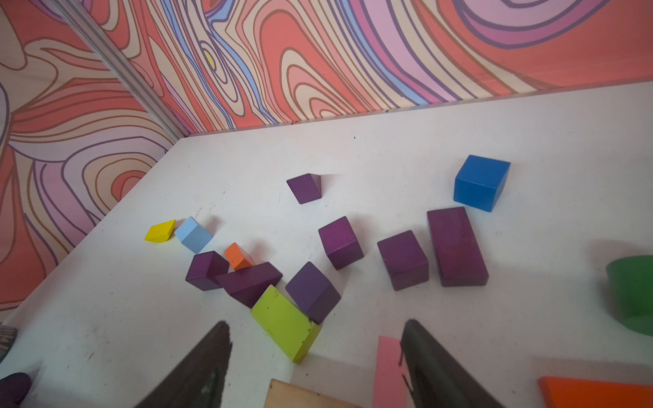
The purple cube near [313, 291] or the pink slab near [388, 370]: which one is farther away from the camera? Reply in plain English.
Of the two, the purple cube near [313, 291] and the pink slab near [388, 370], the farther is the purple cube.
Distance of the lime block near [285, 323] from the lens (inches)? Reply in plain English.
Along the camera's viewing axis, the lime block near [285, 323] is 7.6 inches out.
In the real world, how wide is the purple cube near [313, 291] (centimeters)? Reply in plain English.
To grasp the purple cube near [313, 291], the gripper must open about 4.1 centimeters.
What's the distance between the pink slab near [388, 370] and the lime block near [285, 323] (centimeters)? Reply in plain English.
The actual distance between the pink slab near [388, 370] and the lime block near [285, 323] is close to 8.9 centimeters.
